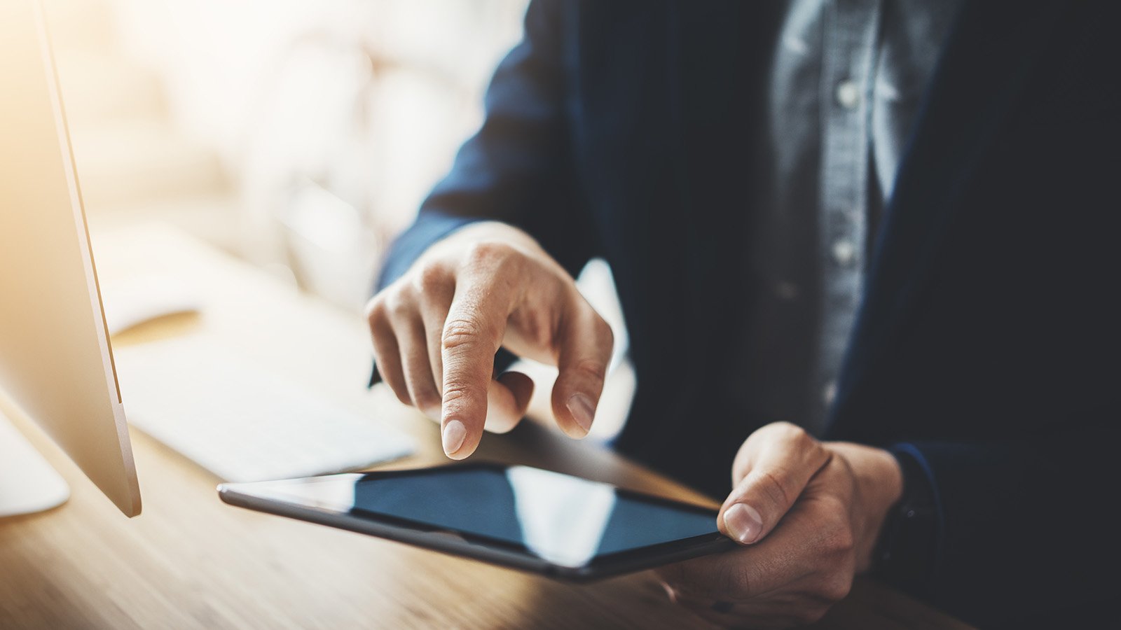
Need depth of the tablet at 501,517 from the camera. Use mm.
~524 mm
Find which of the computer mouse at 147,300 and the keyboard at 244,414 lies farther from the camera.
The computer mouse
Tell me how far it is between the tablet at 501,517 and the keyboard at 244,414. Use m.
~0.222 m
